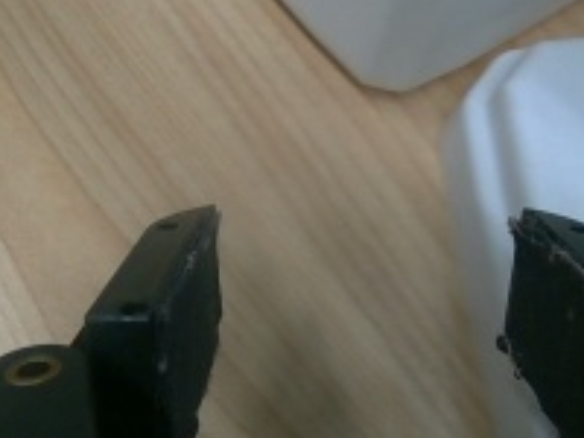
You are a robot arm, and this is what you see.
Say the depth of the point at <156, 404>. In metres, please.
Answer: 0.073 metres.
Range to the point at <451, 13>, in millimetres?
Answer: I'd say 135 millimetres.
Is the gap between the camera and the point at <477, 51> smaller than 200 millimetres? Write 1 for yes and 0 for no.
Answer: 1
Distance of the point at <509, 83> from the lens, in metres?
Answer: Approximately 0.136 metres.
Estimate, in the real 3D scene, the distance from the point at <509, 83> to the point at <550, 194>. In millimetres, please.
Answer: My estimate is 27 millimetres.
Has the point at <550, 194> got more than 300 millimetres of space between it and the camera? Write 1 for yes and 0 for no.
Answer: 0
